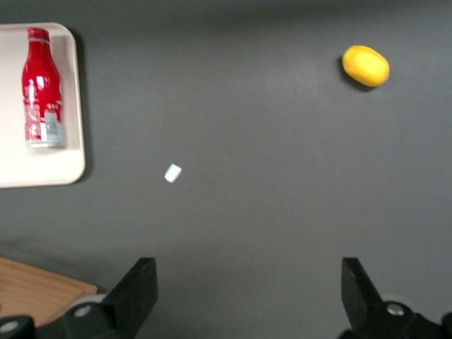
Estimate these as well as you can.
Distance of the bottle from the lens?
It's roughly 48.0 cm from the lens.
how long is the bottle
18.4 cm, roughly.
